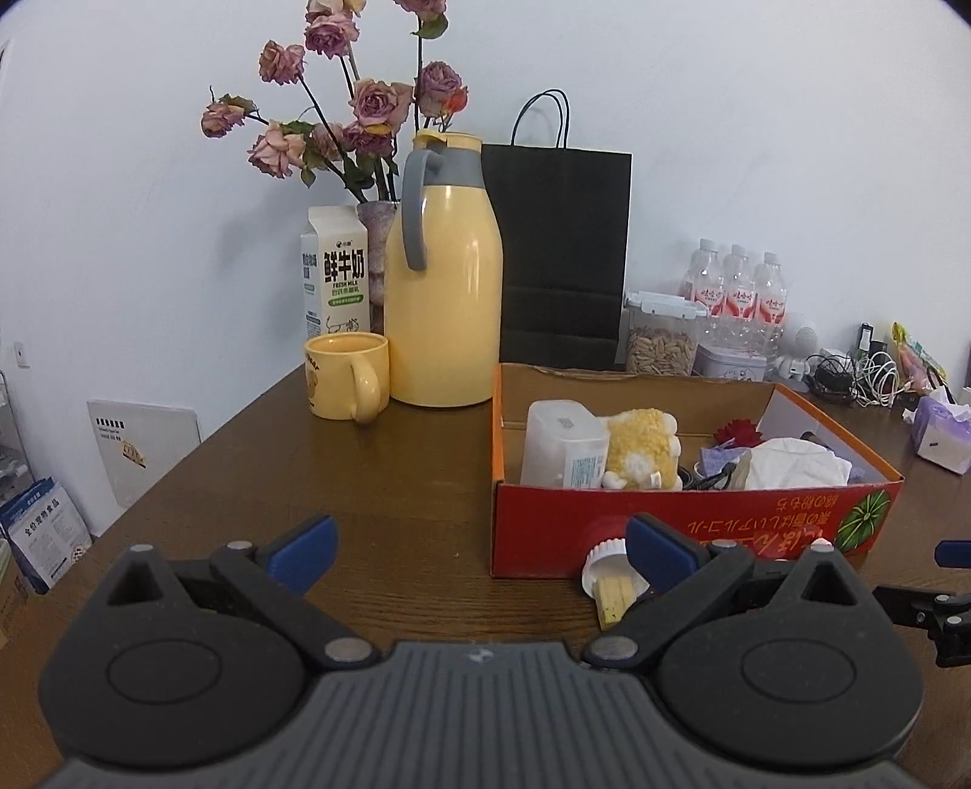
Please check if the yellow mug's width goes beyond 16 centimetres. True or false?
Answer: false
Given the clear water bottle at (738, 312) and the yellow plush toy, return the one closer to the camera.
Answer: the yellow plush toy
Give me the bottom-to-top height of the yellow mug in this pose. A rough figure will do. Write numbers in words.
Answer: eight centimetres
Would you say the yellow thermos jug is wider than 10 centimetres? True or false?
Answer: true
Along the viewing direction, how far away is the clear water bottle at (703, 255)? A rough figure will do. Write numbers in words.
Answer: sixty-five centimetres
